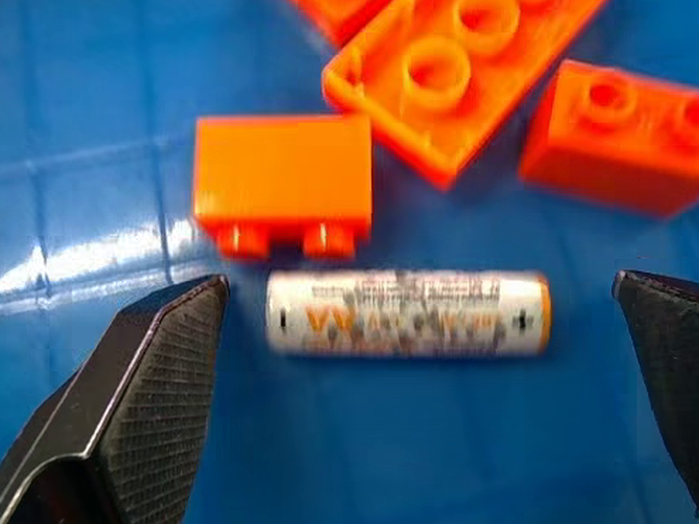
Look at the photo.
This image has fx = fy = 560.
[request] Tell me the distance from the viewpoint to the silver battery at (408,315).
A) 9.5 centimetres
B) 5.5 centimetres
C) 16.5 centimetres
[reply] A
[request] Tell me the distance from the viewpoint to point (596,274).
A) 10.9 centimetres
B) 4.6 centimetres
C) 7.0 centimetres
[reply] A
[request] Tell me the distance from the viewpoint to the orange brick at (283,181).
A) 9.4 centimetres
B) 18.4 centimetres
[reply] A
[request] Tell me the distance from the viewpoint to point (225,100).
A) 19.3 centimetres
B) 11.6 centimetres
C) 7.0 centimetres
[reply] B
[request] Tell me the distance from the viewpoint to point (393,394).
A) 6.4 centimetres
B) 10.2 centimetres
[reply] B
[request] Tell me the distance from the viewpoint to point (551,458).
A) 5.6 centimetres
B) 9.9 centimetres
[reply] B
